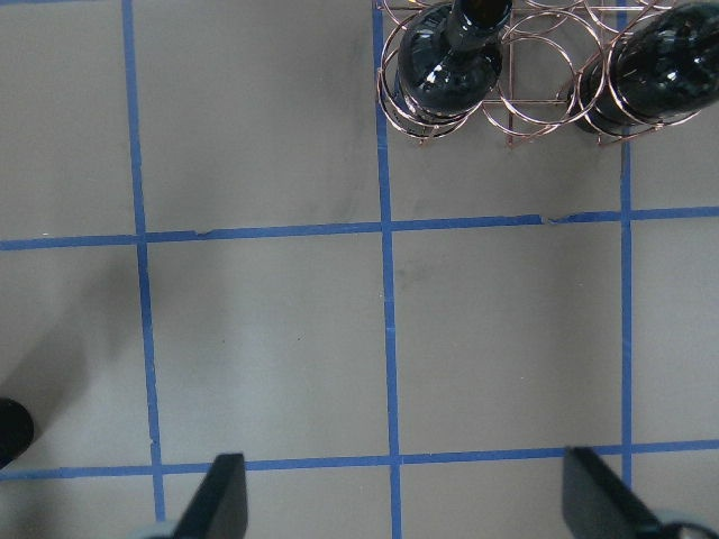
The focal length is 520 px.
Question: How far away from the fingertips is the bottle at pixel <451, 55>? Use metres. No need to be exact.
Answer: 0.25

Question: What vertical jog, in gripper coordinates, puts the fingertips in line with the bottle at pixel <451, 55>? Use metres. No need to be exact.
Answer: 0.17 up

